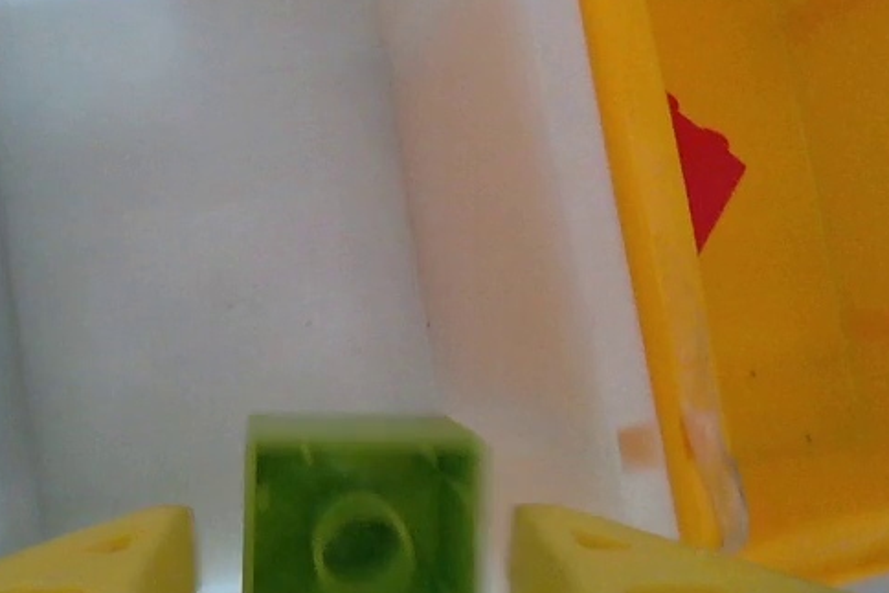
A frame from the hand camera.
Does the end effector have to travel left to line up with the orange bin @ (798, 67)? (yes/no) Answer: No
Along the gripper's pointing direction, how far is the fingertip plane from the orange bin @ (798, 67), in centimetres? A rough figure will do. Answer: 14
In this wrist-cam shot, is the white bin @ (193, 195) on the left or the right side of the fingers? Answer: left
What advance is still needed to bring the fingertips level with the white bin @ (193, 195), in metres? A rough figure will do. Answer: 0.10
